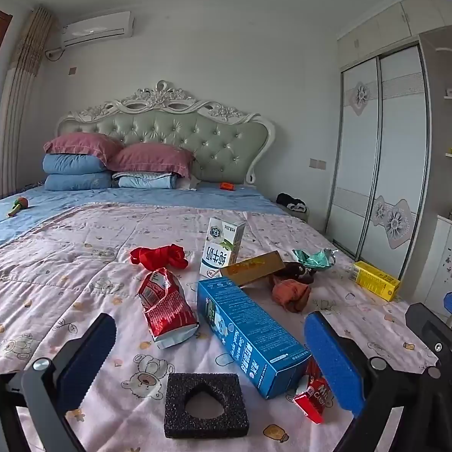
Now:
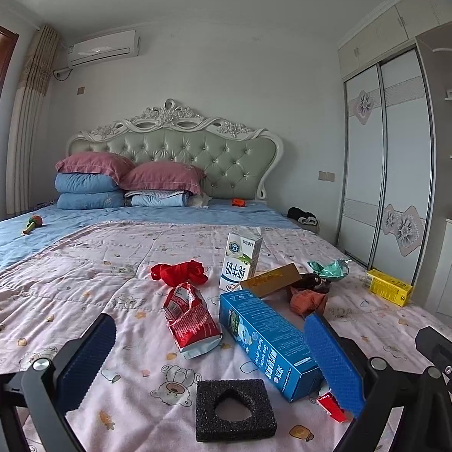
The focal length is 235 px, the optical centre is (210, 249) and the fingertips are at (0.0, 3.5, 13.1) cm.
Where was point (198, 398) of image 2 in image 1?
[169, 391]
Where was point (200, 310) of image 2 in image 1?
[176, 297]
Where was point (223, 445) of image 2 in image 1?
[193, 442]
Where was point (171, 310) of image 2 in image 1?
[146, 297]
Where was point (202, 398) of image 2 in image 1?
[172, 392]
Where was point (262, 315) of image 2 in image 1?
[240, 306]
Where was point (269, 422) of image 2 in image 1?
[241, 422]
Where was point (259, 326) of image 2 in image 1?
[236, 317]
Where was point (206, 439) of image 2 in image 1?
[175, 436]
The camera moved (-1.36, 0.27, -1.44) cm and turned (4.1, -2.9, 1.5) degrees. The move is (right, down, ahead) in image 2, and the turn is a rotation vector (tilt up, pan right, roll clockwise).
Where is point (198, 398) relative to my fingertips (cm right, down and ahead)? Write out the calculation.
Match in image 1: (169, 391)
Lens distortion: noticeable, but triangulation still works here
With the camera's turn undone = (169, 391) rotated by (-4.1, 2.9, -1.5) degrees = (184, 415)
Parallax in y = 415 - 398 = 17 px
Pixels from centre = 415 - 249 = 166 px
Depth = (focal length · move down - pixels from centre · move ahead) / parallax = (235 · 0.27 - 166 · (-1.44)) / 17 = (63.45 - (-239.04)) / 17 = 302.49 / 17 = 17.8 cm
Right of the camera ≈ -1.0 cm
Down from the camera ≈ 13.1 cm
Offset = (right, down, depth) - fingertips = (-1.0, 13.1, 17.8) - (0.0, 3.5, 13.1) = (-1.0, 9.6, 4.7) cm
Between the fingers? no
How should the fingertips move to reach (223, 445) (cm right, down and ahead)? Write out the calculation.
Match in image 1: (193, 442)
Lens distortion: noticeable, but triangulation still works here
With the camera's turn undone = (193, 442) rotated by (-4.1, 2.9, -1.5) degrees = (210, 472)
Parallax in y = 472 - 445 = 27 px
Pixels from centre = 472 - 249 = 223 px
Depth = (focal length · move down - pixels from centre · move ahead) / parallax = (235 · 0.27 - 223 · (-1.44)) / 27 = (63.45 - (-321.12)) / 27 = 384.57 / 27 = 14.2 cm
Right of the camera ≈ 1.1 cm
Down from the camera ≈ 16.1 cm
Offset = (right, down, depth) - fingertips = (1.1, 16.1, 14.2) - (0.0, 3.5, 13.1) = (1.1, 12.6, 1.1) cm
Between the fingers? no
